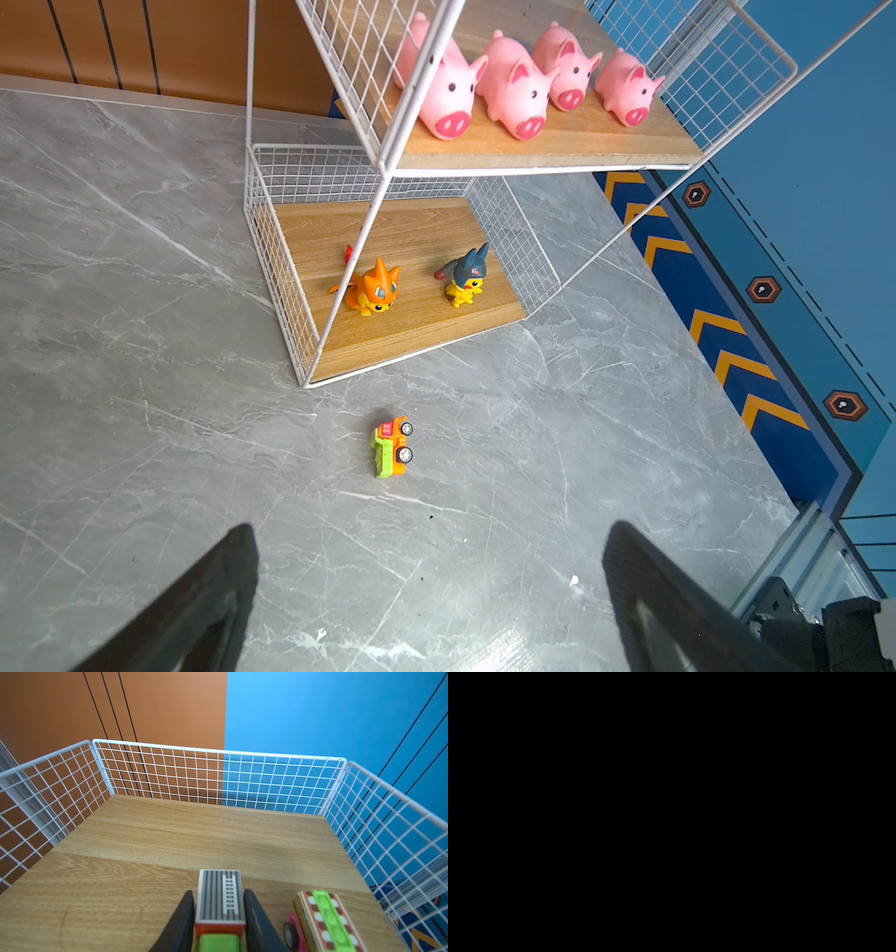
the pink car at pixel (299, 936) left/right of gripper ... right
Tool tip up/down in camera frame to the pink car at pixel (299, 936) ... down
the pink car at pixel (299, 936) depth value ... 9.2 cm
